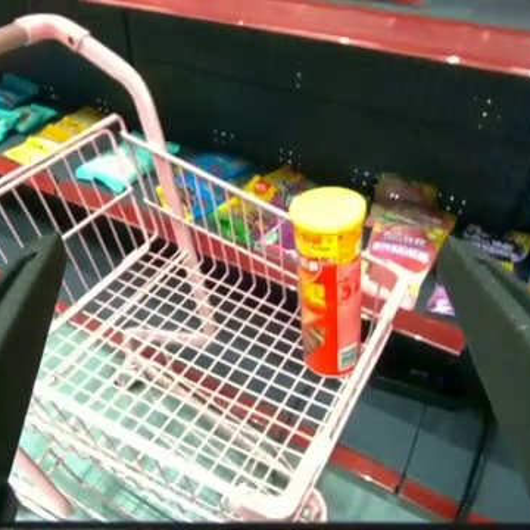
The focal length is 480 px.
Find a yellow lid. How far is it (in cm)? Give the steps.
Location: (329, 208)
Edges: (289, 210), (365, 210)
Apparent size = 365 - 289 = 76 px
Actual size ≈ 7.0 cm
Depth = focal length × actual size / apparent size = 480 × 7.0 / 76 = 44.2 cm
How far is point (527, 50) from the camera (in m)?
0.476
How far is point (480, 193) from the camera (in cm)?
88.5
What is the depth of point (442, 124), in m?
0.843
